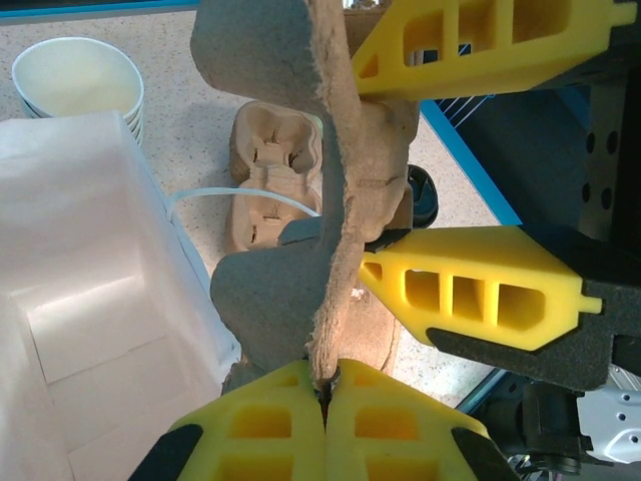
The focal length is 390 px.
Point (206, 197) vs point (519, 294): is the first one nearer the camera? (Y/N)

N

Which lies at a shorter distance from the camera: point (186, 45) or point (115, 271)?

Point (115, 271)

Is it the case that point (335, 103) lies farther from the camera than point (484, 196)? (Y/N)

N

depth of point (525, 134)

~25.6 inches

How far is point (186, 45) away from point (519, 294)?

~24.6 inches

